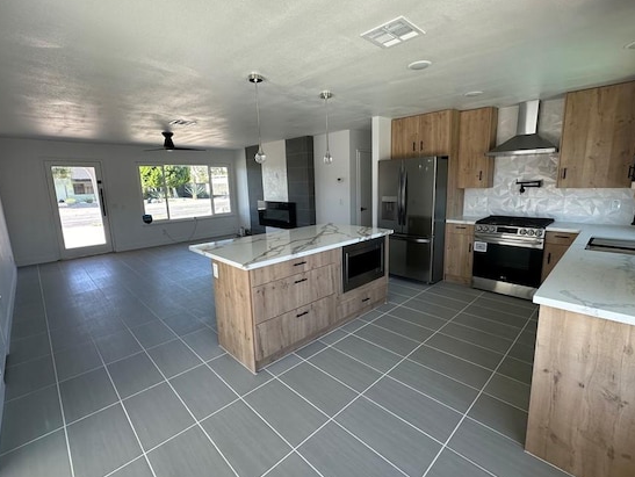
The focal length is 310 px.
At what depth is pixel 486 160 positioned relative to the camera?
3993 mm

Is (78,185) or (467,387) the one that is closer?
(467,387)

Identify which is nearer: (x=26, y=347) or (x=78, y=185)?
(x=26, y=347)

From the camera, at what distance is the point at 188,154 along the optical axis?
7876mm

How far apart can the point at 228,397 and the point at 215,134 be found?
15.8 ft

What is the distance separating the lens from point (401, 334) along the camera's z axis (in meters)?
2.93

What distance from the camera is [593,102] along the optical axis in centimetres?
307

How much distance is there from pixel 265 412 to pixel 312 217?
15.6 feet

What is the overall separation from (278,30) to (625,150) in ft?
11.7

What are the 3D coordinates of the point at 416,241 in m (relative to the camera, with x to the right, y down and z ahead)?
(1.37, 0.04, 4.19)

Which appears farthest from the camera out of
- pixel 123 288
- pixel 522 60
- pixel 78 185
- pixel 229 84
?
pixel 78 185

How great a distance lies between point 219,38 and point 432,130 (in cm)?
313

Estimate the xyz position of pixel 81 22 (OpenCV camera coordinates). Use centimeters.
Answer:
(-132, -121, 173)

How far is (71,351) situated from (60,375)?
0.41 meters

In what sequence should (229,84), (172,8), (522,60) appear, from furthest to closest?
(229,84)
(522,60)
(172,8)

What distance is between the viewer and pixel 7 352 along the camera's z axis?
2851mm

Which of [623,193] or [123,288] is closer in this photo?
[623,193]

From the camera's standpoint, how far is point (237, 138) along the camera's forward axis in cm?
634

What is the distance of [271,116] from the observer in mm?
4310

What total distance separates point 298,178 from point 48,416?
5293 millimetres

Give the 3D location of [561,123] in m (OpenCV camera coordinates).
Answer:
(2.95, -1.39, 3.58)

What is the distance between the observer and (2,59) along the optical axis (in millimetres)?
2213

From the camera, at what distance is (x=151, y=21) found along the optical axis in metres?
1.73
